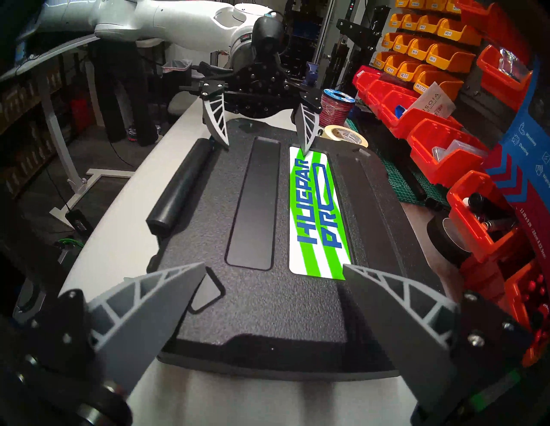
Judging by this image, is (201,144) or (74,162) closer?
(201,144)

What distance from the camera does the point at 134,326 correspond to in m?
0.059

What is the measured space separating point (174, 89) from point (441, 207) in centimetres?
232.3

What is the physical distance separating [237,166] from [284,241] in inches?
3.47

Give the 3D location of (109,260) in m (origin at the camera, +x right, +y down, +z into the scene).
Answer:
(-0.182, 0.055, 0.213)

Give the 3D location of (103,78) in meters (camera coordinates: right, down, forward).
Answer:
(-1.223, -0.972, 1.249)

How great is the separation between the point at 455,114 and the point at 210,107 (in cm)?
54.5

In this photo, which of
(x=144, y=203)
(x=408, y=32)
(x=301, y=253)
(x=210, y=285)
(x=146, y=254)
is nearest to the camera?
(x=210, y=285)

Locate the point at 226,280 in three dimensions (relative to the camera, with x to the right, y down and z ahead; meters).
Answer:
(-0.024, 0.036, 0.108)

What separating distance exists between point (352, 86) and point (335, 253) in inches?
32.45

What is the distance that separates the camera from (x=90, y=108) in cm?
178.7

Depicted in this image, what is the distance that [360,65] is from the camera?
670mm

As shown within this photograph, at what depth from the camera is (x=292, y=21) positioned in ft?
11.094

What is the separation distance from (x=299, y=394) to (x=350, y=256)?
13.7 centimetres

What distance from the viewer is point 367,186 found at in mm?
205

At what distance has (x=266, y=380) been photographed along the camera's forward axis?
0.168 meters

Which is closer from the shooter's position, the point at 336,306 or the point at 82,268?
the point at 336,306

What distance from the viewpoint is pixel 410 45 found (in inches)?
18.65

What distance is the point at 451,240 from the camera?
315mm

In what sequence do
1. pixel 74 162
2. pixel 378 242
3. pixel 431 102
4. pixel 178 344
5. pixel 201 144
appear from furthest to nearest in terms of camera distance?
pixel 74 162
pixel 431 102
pixel 201 144
pixel 378 242
pixel 178 344

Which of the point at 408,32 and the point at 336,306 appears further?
the point at 408,32

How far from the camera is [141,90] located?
1471 millimetres

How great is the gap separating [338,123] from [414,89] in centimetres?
21.5
